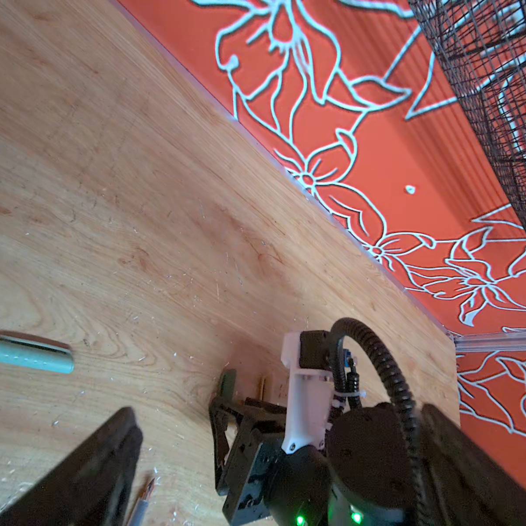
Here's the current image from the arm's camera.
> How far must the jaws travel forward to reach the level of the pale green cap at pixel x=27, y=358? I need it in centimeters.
~10.7 centimeters.
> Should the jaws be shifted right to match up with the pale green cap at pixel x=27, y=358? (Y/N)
N.
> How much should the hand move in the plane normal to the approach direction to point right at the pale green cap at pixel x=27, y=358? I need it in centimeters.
18.4 centimeters to the left; 7.9 centimeters down.
